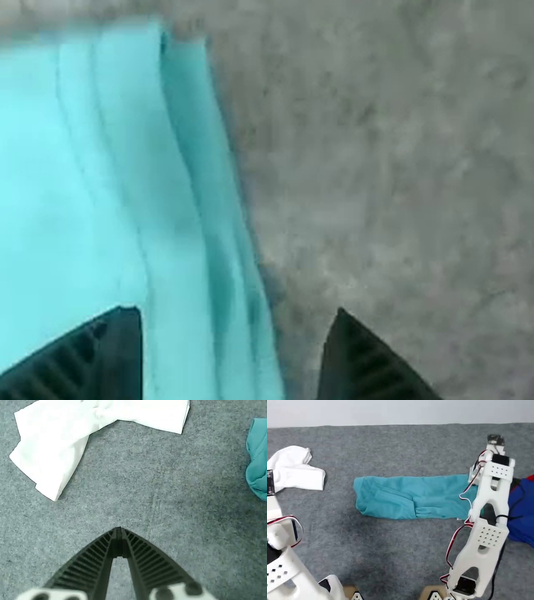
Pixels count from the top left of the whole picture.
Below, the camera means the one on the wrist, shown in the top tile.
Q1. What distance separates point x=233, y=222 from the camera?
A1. approx. 0.150 m

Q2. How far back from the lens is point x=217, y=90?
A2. approx. 0.146 m

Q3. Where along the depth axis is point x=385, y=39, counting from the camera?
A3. approx. 0.148 m

